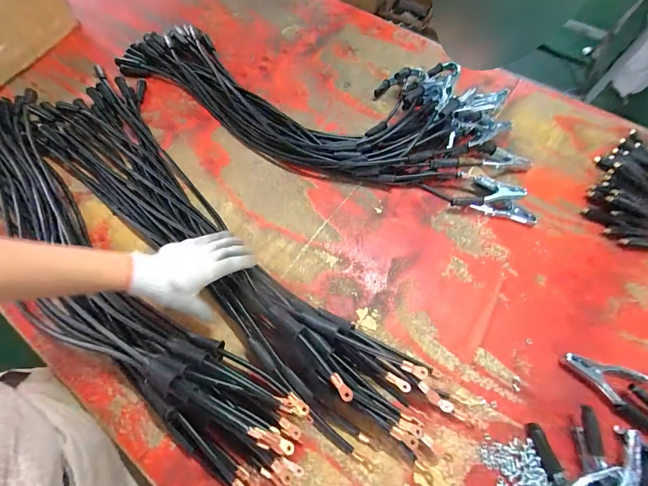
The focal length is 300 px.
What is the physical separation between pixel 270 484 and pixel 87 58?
114.0cm

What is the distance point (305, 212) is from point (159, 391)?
1.294ft

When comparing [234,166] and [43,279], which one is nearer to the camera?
[43,279]

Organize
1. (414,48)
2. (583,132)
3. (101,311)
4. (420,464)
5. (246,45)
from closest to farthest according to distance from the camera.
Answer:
(420,464), (101,311), (583,132), (414,48), (246,45)

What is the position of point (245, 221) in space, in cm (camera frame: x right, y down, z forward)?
(-15.9, -4.3, 61.9)

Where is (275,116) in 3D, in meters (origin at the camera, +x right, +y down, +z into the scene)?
(-0.119, -0.308, 0.740)

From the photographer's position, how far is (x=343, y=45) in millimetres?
951

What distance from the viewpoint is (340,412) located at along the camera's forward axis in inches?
17.82

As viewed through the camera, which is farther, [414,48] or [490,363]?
[414,48]

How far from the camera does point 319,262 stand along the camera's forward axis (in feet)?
1.926

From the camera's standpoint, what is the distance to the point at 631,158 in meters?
0.723

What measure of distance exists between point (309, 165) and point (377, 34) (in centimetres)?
66.3

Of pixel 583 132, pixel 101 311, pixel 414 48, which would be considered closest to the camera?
pixel 101 311

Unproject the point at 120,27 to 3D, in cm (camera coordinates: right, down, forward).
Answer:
(-64.1, -68.0, 96.0)

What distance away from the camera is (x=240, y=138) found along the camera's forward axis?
0.737m

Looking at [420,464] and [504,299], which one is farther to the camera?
[504,299]

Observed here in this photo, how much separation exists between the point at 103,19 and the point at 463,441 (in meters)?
1.485

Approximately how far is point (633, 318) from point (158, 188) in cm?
94.2

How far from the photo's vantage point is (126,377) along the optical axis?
1.520 feet

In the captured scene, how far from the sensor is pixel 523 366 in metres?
0.505

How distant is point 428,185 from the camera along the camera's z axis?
0.681 metres

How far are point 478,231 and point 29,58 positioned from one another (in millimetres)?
1244

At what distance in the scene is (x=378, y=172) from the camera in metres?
0.651
